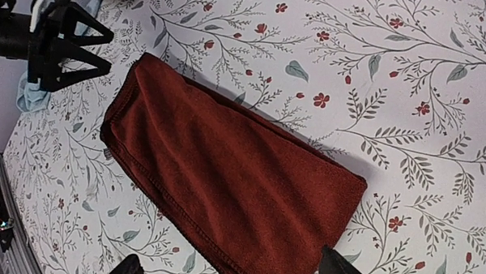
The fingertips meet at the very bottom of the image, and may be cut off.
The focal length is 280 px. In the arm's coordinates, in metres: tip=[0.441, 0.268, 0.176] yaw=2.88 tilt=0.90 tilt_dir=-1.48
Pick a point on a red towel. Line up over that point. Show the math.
Red towel: at (256, 199)
Where the gripper would land: (301, 243)
Offset right in the picture ≈ -0.041 m
Offset up in the picture ≈ 0.045 m
Picture right, in the arm's axes = (cos(yaw), sin(yaw)) = (cos(2.88), sin(2.88)) = (-0.966, 0.259)
Picture up, in the arm's axes = (-sin(yaw), cos(yaw)) = (-0.259, -0.966)
Move = offset right · picture right + offset up · picture up = -0.041 · (-0.966, 0.259) + 0.045 · (-0.259, -0.966) = (0.028, -0.054) m
Goal = tip + move = (0.441, 0.268) + (0.028, -0.054) = (0.469, 0.214) m
Length of the move = √(0.028² + (-0.054)²) = 0.061 m
Lined up before the move (within 0.02 m)? 0.061 ≥ 0.02, so no
